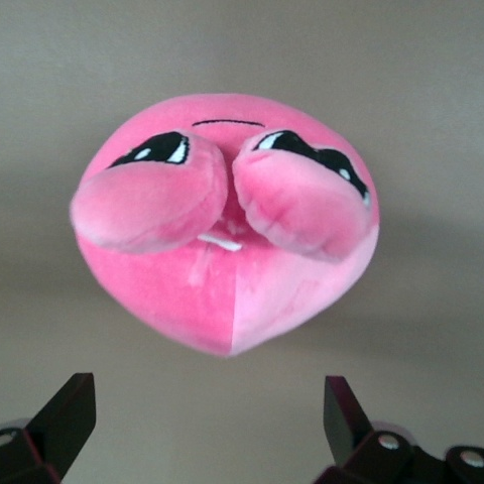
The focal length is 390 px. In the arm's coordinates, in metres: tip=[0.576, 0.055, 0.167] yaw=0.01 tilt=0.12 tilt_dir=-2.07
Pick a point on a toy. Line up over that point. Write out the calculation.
Toy: at (228, 223)
Spot straight below the gripper: (222, 342)
Offset right in the image ≈ 0.006 m
Offset up in the image ≈ 0.066 m
Image right, in the arm's axes = (cos(yaw), sin(yaw)) = (cos(0.01), sin(0.01)) = (1.000, 0.010)
Image up, in the arm's axes = (-sin(yaw), cos(yaw)) = (-0.010, 1.000)
Move = offset right × image right + offset up × image up = 0.006 × (1.000, 0.010) + 0.066 × (-0.010, 1.000) = (0.005, 0.066) m
Goal = tip + move = (0.576, 0.055) + (0.005, 0.066) = (0.581, 0.121) m
Length of the move = √(0.005² + 0.066²) = 0.066 m
Lined up already (within 0.02 m)? 0.066 ≥ 0.02, so no
